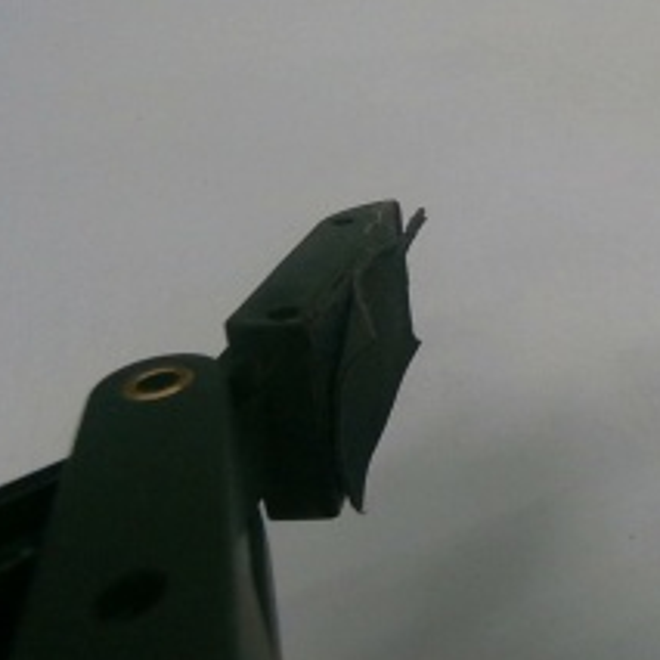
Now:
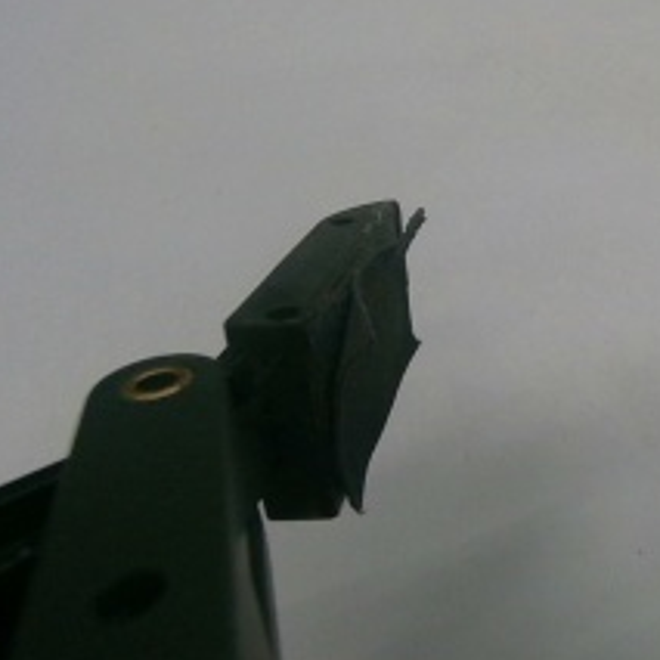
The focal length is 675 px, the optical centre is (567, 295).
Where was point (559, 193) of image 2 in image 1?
[553, 181]
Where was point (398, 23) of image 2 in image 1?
[387, 12]
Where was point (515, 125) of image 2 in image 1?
[508, 113]
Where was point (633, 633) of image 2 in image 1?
[634, 624]
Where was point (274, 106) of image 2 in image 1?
[262, 99]
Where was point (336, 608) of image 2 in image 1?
[333, 605]
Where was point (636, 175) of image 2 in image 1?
[631, 161]
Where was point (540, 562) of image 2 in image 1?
[539, 554]
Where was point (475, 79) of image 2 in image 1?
[466, 67]
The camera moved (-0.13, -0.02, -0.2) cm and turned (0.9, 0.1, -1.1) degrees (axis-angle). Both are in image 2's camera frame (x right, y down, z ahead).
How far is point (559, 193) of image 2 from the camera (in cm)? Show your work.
In image 1: (553, 181)
Lens distortion: small
Corrected for the turn = (553, 181) rotated by (-0.9, -0.1, 1.1) degrees = (554, 192)
Disparity in x = 554 - 559 = -5 px, too small to triangulate
Depth ≈ 19.5 cm
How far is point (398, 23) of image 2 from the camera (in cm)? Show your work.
In image 1: (387, 12)
Lens distortion: small
Corrected for the turn = (387, 12) rotated by (-0.9, -0.1, 1.1) degrees = (392, 21)
Disparity in x = 392 - 398 = -6 px, too small to triangulate
Depth ≈ 23.7 cm
